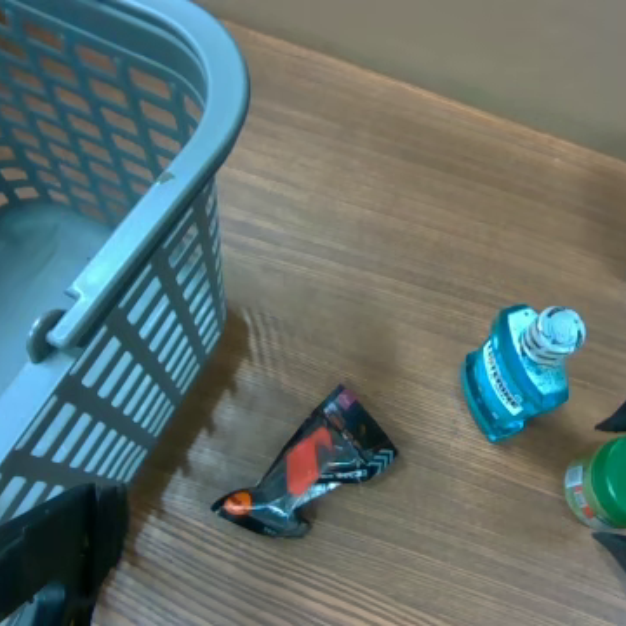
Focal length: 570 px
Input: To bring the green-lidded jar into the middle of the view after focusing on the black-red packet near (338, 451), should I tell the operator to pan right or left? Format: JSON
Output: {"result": "right"}
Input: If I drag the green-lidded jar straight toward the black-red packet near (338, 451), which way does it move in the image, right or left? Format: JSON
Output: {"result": "left"}
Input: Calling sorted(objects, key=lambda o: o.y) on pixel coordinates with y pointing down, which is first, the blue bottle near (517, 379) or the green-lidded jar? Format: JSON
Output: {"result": "the blue bottle"}
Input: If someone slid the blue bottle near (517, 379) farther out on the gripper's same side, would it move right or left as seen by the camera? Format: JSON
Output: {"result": "right"}
